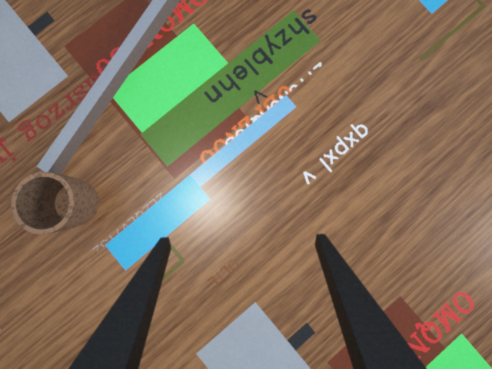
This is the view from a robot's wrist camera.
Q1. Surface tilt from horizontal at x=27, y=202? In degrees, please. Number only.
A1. 89

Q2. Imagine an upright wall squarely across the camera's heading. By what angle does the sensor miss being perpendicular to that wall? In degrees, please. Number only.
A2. 4

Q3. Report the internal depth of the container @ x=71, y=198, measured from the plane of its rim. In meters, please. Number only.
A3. 0.04

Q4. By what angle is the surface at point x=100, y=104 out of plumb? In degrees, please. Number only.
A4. 1

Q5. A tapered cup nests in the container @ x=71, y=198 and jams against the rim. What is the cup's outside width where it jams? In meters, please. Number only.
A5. 0.04

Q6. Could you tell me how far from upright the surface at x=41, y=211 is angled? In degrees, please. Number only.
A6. 4

